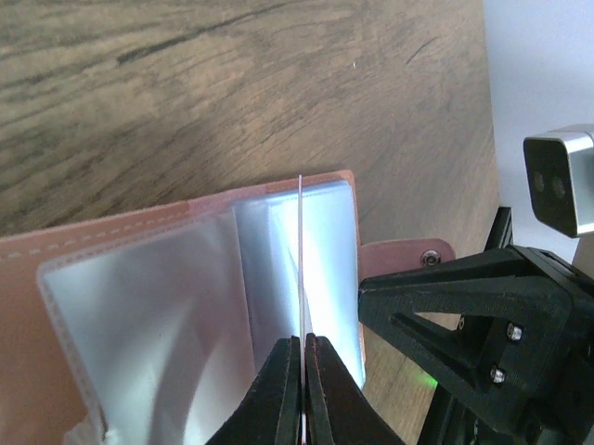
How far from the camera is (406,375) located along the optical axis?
25.1 centimetres

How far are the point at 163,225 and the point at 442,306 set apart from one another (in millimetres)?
118

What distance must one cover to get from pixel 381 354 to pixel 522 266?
0.094 m

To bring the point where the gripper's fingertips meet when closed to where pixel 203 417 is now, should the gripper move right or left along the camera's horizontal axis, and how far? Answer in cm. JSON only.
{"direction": "left", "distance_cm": 2.8}

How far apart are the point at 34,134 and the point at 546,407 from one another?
19.3 cm

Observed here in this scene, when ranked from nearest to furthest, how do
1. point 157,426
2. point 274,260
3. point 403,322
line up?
point 157,426
point 274,260
point 403,322

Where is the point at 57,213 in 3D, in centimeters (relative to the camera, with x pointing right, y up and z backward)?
(-5.5, 0.3, -8.2)

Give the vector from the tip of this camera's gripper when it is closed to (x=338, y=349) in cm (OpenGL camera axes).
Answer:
(1.5, -1.7, -5.6)

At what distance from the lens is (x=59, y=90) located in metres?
0.082

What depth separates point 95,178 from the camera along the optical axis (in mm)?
88

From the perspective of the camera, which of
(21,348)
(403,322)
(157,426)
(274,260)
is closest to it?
(21,348)

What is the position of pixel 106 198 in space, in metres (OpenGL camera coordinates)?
(-0.049, 0.007, -0.090)

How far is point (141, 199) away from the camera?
0.097 metres

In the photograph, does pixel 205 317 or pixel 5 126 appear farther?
pixel 205 317

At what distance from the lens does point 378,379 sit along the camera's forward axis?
216 millimetres

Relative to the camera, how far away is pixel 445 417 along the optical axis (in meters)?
0.312

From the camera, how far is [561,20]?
40.3 cm

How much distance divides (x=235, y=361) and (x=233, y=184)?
57 millimetres

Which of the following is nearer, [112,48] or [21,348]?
[21,348]

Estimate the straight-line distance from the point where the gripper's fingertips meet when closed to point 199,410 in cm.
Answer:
3.3

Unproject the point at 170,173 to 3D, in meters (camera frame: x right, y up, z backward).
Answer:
(-0.037, 0.015, -0.104)

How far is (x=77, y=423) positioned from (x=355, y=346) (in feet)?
0.368

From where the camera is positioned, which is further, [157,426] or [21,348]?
[157,426]

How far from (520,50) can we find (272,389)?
52.0 centimetres

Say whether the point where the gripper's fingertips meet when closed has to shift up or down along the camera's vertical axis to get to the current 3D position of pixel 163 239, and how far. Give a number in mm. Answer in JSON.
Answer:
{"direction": "up", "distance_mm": 31}

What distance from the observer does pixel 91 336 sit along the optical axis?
0.077 metres

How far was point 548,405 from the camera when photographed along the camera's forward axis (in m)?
0.144
